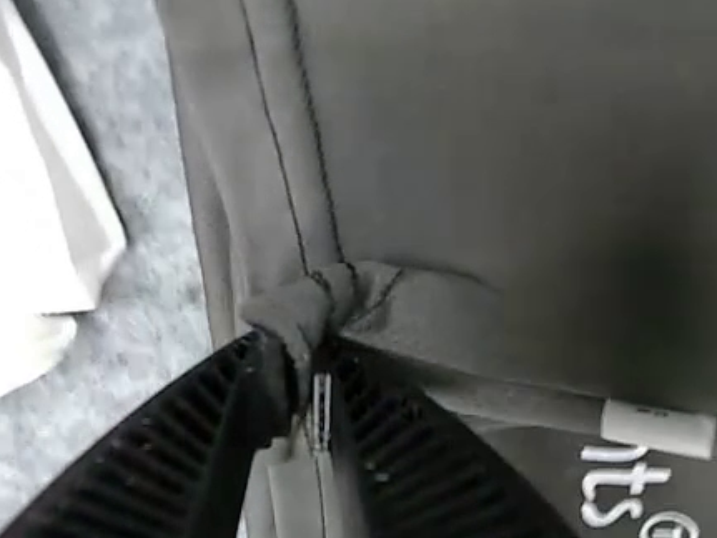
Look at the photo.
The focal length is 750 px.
The distance from the camera to the spot at pixel (578, 125) is 4.9 inches.
The spot at pixel (408, 437) has a depth from the camera of 4.0 inches.
The scene depth at the spot at pixel (428, 432) is 4.1 inches.
The straight-line distance between the spot at pixel (328, 260) and the spot at pixel (654, 60) is 2.5 inches.
The spot at pixel (328, 260) is at a depth of 5.4 inches.
The Euclidean distance from the spot at pixel (328, 189) to the spot at pixel (578, 125) measures 1.7 inches.
The depth of the spot at pixel (563, 77) is 4.8 inches.
The photo places the spot at pixel (654, 60) at a depth of 4.7 inches.
